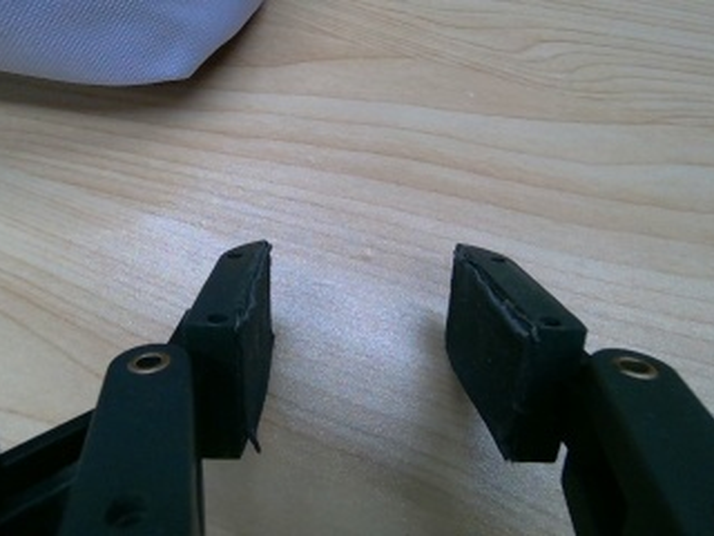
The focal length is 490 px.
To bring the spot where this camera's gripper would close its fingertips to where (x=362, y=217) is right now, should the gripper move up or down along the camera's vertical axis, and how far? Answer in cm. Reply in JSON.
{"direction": "up", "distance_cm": 1.9}

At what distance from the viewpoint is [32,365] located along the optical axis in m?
0.101

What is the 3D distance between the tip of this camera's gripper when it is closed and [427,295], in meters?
0.017

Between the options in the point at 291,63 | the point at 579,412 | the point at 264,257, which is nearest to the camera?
the point at 579,412

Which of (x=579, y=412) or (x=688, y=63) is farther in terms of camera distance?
(x=688, y=63)

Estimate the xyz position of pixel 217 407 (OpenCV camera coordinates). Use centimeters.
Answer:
(-2.1, 2.1, 7.0)

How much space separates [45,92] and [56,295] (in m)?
0.074

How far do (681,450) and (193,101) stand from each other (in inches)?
5.58

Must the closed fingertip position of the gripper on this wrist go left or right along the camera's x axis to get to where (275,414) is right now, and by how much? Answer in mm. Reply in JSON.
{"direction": "left", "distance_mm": 17}

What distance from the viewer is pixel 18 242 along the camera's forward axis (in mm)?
115

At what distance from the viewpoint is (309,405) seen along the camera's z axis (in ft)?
0.332

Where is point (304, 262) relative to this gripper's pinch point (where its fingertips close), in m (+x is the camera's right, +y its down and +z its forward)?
(-0.013, -0.008, 0.006)

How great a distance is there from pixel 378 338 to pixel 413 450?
25 mm

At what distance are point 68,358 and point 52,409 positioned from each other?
0.037 feet

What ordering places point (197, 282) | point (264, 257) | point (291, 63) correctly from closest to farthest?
point (264, 257) → point (197, 282) → point (291, 63)

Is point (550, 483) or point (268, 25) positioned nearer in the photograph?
point (550, 483)

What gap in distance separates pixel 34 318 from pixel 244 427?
0.068 metres

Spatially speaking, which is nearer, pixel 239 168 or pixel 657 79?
pixel 239 168

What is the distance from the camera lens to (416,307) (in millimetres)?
115

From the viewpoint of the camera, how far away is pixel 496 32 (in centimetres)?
17.0

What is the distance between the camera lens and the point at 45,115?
138 millimetres

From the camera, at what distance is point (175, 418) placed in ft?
0.181

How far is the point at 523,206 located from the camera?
0.433 ft

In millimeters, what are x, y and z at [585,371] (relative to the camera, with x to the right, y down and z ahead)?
(31, 14, 69)

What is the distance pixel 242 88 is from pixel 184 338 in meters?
0.104

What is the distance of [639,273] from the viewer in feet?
0.406

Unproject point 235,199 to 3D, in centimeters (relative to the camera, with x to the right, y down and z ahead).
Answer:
(-3.2, -1.8, 12.7)
